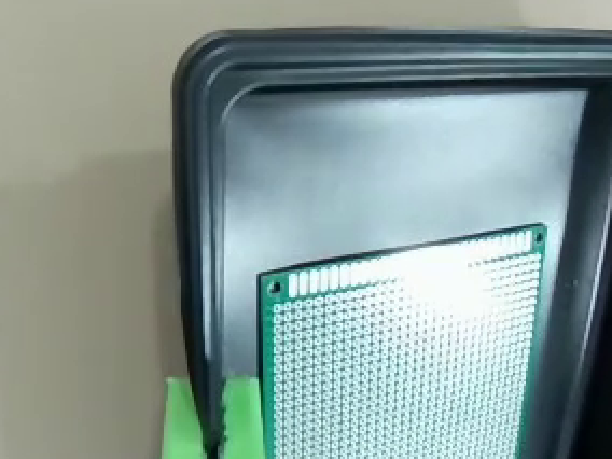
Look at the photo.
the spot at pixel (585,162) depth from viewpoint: 175 millimeters.
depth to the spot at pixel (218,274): 123 millimeters.
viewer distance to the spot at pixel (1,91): 157 millimeters.
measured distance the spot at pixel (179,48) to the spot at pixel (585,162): 97 millimeters.
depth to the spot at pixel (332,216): 153 millimeters.
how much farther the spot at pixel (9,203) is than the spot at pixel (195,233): 46 millimeters.
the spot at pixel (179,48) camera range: 169 millimeters.
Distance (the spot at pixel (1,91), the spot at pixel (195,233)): 69 millimeters.
